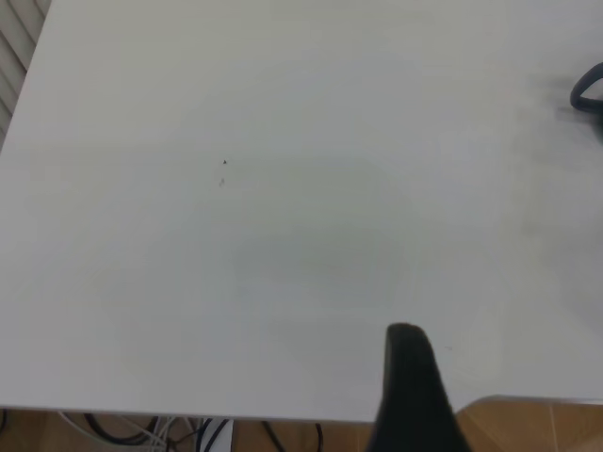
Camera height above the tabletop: 0.479 meters
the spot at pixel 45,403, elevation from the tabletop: 0.000 meters
